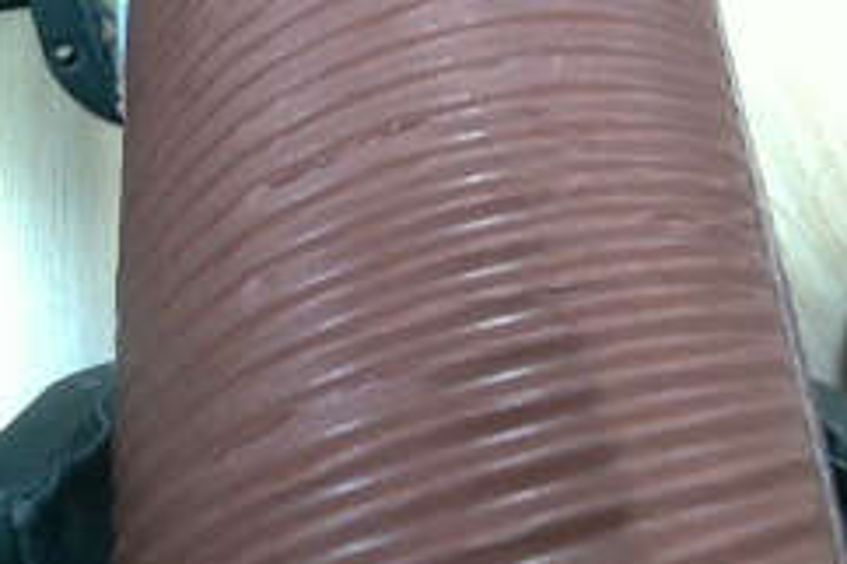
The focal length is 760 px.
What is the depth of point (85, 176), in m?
0.234
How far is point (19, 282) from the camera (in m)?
0.219
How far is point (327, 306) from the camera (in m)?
0.058
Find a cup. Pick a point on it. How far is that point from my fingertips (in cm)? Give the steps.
Where the fingertips would meet: at (425, 422), depth: about 11.2 cm
Cup: at (463, 380), depth: about 5.4 cm
Ahead = object depth - fingertip depth = 5.4 - 11.2 = -5.8 cm
Right of the fingertips: about -0.2 cm
Down from the fingertips: about -0.7 cm
Straight-line distance = sqrt(ahead^2 + right^2 + down^2) = sqrt((-5.8)^2 + (-0.2)^2 + (-0.7)^2) = 5.8 cm
